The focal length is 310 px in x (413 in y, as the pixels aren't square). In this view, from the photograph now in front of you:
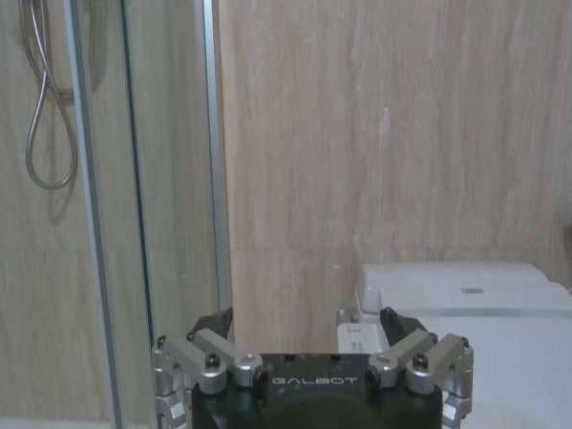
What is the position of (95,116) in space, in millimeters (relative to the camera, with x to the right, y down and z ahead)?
(-271, -105, 449)

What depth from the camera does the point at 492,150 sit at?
0.811 meters

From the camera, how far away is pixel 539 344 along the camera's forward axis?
494 mm

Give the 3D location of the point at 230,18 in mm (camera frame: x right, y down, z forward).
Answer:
(-153, -404, 862)

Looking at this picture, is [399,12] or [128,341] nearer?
[128,341]

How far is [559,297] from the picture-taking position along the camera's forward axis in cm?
59.1

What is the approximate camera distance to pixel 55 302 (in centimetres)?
99.2

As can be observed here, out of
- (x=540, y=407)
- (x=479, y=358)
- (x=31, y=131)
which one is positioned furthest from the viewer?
(x=31, y=131)

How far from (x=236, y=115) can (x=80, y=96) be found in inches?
18.68

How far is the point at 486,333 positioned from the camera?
1.700 ft

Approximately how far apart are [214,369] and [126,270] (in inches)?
15.26

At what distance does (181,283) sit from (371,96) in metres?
0.604

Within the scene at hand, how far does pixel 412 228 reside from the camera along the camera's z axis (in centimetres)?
85.6

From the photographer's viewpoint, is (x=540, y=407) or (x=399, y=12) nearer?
(x=540, y=407)

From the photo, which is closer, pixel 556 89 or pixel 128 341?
pixel 128 341

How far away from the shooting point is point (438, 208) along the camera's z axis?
844 mm

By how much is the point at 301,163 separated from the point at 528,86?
0.610 metres

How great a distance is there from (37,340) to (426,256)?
4.023 ft

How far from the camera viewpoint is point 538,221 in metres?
0.803

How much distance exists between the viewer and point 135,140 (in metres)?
0.488

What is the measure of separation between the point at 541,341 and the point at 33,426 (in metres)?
1.422

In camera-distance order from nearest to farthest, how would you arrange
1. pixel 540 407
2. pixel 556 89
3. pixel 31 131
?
pixel 540 407
pixel 556 89
pixel 31 131

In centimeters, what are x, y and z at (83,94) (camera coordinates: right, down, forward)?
(-28.3, -12.6, 44.0)
